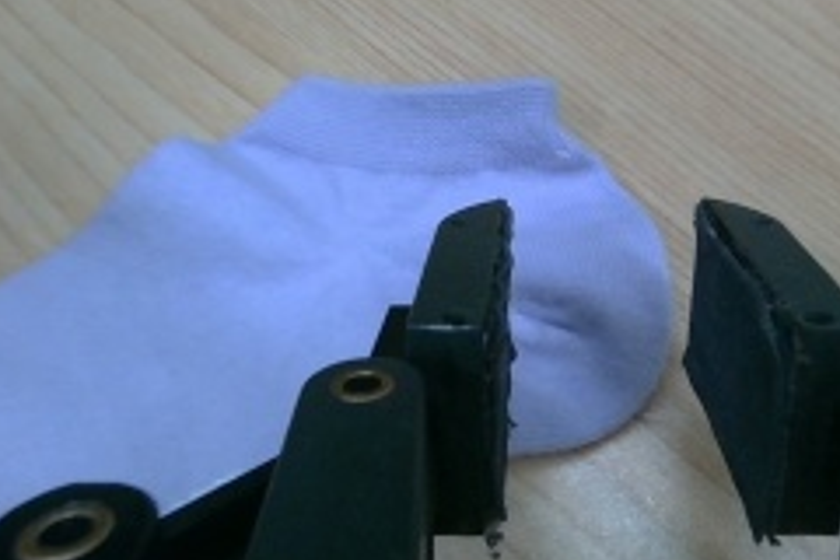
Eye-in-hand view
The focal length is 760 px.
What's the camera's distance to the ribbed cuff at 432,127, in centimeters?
about 15.3 centimeters
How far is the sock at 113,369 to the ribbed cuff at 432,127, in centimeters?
about 7.2 centimeters
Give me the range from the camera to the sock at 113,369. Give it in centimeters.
about 13.0 centimeters
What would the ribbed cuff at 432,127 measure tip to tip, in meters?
about 0.066 meters
